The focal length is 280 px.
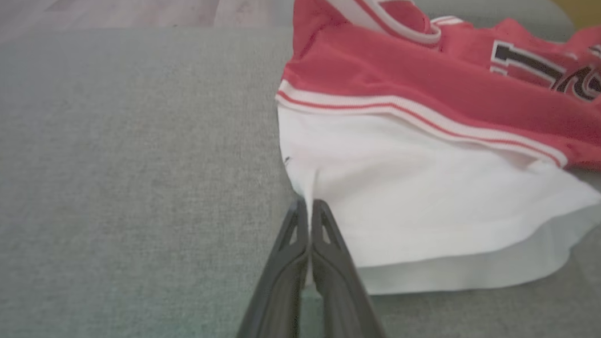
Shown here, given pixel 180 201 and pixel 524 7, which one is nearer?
pixel 180 201

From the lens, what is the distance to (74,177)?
13.3 centimetres

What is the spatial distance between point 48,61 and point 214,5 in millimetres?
1271

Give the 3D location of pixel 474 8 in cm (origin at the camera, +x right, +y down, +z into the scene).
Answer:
(29.6, -27.4, 47.0)

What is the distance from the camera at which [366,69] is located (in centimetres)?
16.5

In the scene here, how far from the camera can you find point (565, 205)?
10.5cm

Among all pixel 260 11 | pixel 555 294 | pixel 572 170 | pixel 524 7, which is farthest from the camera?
pixel 260 11

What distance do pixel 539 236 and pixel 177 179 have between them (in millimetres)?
159

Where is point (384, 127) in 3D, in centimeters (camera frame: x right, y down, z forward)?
(4.7, -2.3, 15.5)

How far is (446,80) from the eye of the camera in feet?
0.51

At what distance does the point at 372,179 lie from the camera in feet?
0.43

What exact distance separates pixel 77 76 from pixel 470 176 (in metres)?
0.26

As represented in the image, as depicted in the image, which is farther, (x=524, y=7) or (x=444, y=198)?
(x=524, y=7)

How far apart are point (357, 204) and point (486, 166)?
0.234 ft

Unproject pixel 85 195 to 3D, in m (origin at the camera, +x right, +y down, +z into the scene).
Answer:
(-0.098, 0.012, 0.126)

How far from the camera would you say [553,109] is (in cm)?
14.0

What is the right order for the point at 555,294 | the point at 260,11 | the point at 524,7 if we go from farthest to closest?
the point at 260,11 > the point at 524,7 > the point at 555,294

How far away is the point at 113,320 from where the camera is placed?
92 millimetres

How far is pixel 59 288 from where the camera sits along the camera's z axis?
98mm

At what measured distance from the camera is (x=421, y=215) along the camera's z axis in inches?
4.67

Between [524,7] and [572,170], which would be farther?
[524,7]

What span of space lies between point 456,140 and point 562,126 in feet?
0.19

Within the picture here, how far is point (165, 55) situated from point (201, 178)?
0.464 feet
